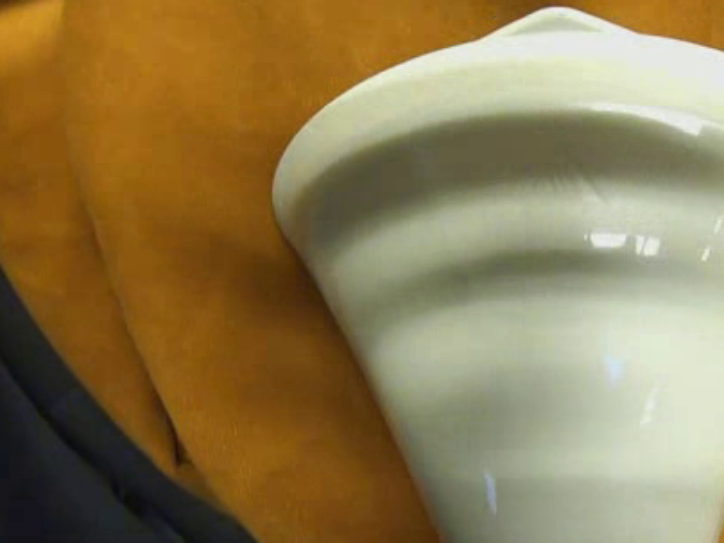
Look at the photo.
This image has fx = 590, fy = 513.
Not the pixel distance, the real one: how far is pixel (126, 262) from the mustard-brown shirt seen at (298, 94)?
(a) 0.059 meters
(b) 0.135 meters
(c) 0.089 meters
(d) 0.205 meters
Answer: (a) 0.059 meters
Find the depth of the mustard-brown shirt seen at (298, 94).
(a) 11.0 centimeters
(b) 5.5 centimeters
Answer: (a) 11.0 centimeters
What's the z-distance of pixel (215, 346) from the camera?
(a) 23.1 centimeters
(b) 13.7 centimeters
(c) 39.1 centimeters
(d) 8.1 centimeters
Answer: (b) 13.7 centimeters
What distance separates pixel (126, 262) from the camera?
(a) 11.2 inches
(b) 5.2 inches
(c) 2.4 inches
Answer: (b) 5.2 inches
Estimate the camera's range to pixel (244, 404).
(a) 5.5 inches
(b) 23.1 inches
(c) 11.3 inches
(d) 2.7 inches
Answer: (a) 5.5 inches
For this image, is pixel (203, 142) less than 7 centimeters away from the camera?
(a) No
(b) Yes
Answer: (a) No
